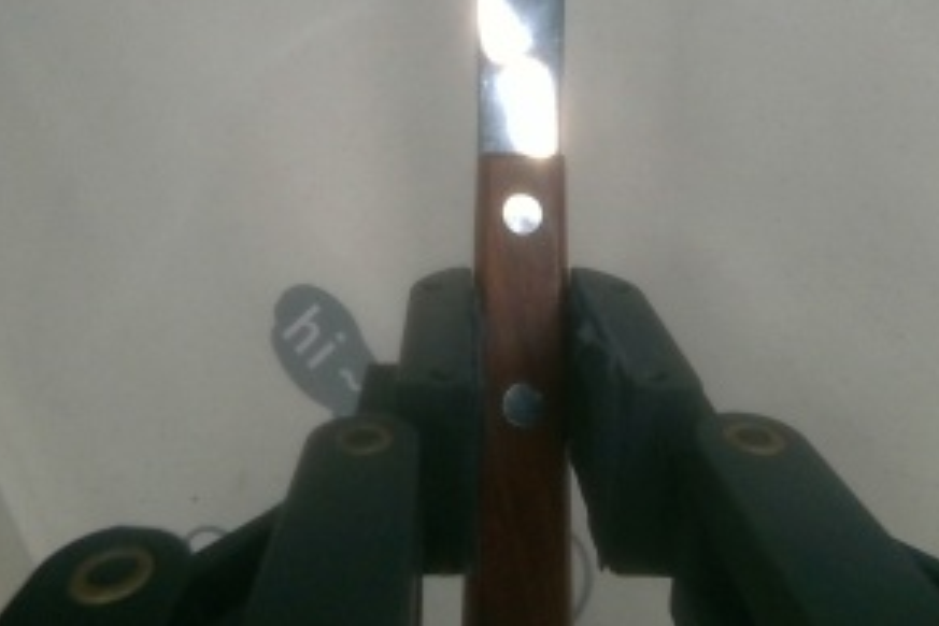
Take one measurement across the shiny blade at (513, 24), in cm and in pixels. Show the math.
True size ≈ 1.1 cm
Opposite edges: (479, 24), (563, 24)
Apparent size = 563 − 479 = 84 px
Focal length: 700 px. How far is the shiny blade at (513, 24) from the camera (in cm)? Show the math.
Depth = focal length × true size ÷ apparent size = 700 × 1.1 ÷ 84 = 9.2 cm
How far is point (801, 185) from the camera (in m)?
0.154
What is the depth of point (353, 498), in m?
0.060
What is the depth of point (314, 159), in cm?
16.7
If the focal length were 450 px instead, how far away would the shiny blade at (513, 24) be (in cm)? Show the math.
Depth = focal length × true size ÷ apparent size = 450 × 1.1 ÷ 84 = 5.9 cm
